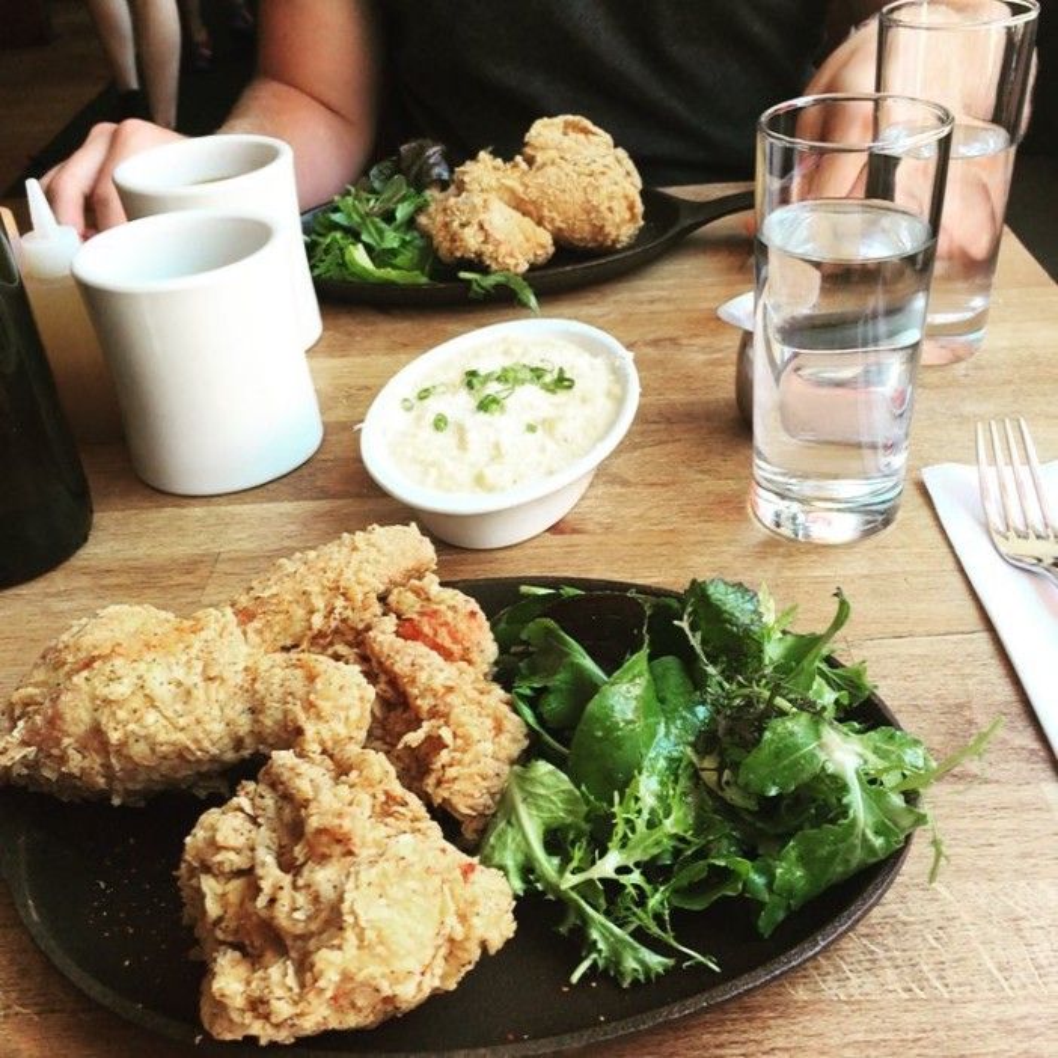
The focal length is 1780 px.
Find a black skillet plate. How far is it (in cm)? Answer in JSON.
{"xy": [559, 266], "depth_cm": 87.4}
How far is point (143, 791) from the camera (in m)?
0.56
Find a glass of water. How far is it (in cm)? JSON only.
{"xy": [840, 305], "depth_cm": 64.0}
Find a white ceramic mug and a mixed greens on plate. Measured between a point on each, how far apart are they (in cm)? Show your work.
White ceramic mug: at (202, 348), depth ≈ 68.5 cm
Mixed greens on plate: at (692, 766), depth ≈ 53.9 cm
Difference across the image ≈ 22.5 cm
Depth difference = 68.5 − 53.9 = 14.6 cm
Straight-line distance = √(difference across the image² + depth difference²) = √(22.5² + 14.6²) = 26.8 cm
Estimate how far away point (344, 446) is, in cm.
75.1
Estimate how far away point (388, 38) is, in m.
1.11
